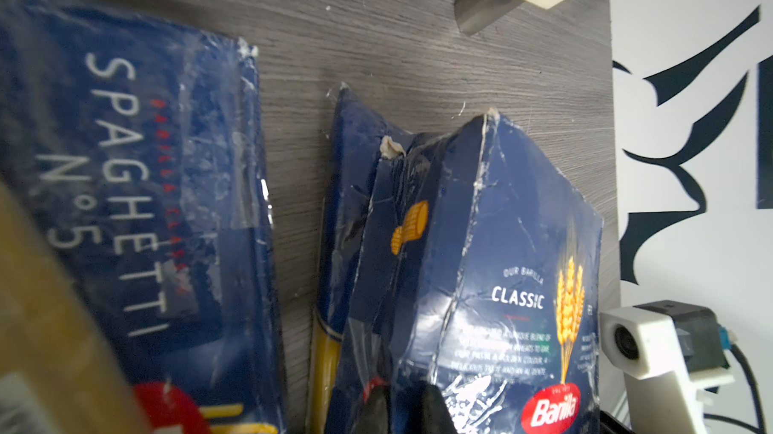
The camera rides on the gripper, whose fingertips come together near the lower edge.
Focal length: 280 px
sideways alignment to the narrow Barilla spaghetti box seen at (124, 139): 6.9 centimeters to the left
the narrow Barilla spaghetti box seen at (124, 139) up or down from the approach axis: up
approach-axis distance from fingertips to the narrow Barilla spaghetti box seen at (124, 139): 1.5 centimeters
